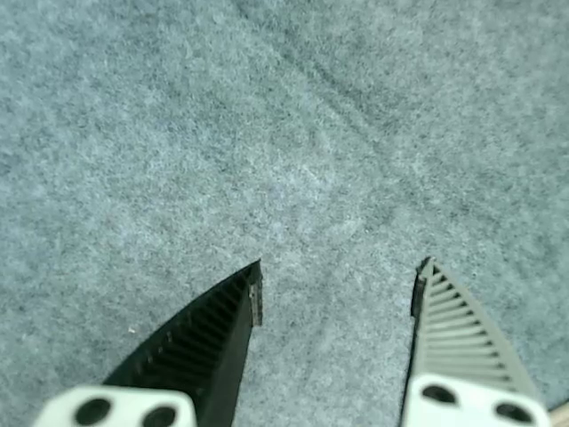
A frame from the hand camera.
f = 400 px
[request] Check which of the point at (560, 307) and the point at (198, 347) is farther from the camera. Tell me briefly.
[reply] The point at (560, 307) is deeper.
